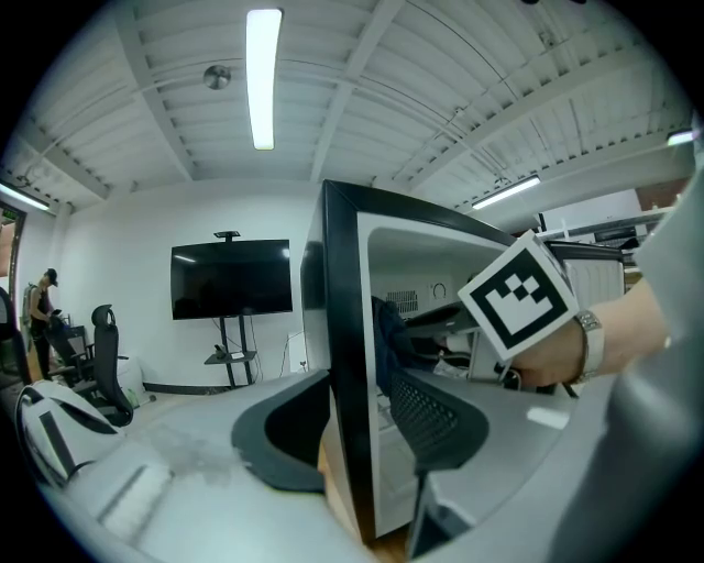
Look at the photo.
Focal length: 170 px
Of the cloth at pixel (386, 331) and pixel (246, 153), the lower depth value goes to the cloth at pixel (386, 331).
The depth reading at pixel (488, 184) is 2.21 m.
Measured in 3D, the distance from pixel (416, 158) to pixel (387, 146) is 0.48 m.
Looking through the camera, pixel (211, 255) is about 1.28 m away.
